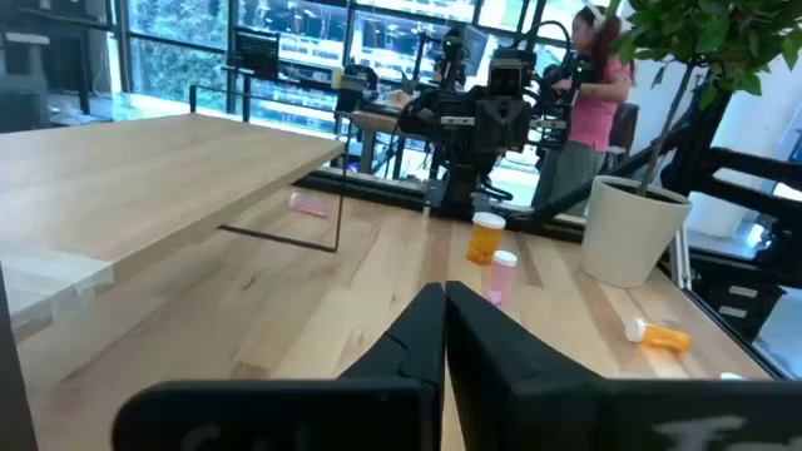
Query: If you swept your eyes down from the top edge of the picture, which of the small pink medicine bottle near 505,261 or the orange bottle near 649,333 would you come to first?
Result: the small pink medicine bottle
Query: If a grasp were aimed at the exact centre of this view, on which side of the gripper would the orange bottle near 649,333 be, right or left?
Result: right
Query: If the orange bottle near 649,333 and the small pink medicine bottle near 505,261 were accidentally swapped, on which side of the small pink medicine bottle near 505,261 would the orange bottle near 649,333 then be, right or left?
Result: left
